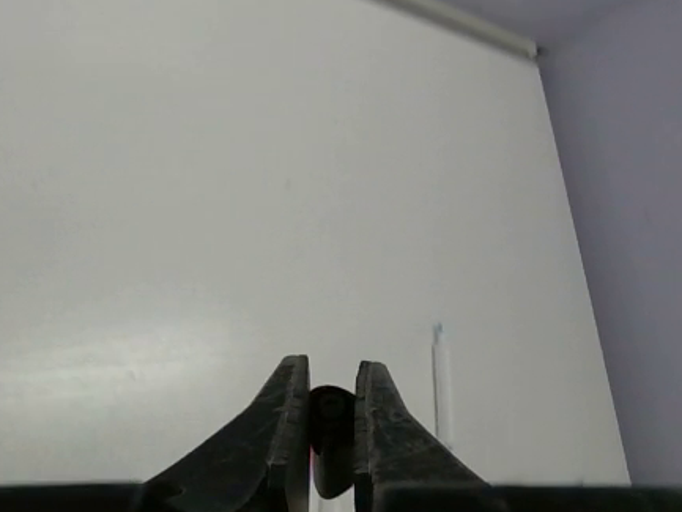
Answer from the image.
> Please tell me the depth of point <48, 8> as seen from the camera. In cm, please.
38.7 centimeters
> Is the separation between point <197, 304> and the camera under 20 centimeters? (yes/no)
no
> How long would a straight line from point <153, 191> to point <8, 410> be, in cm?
15.7 centimeters
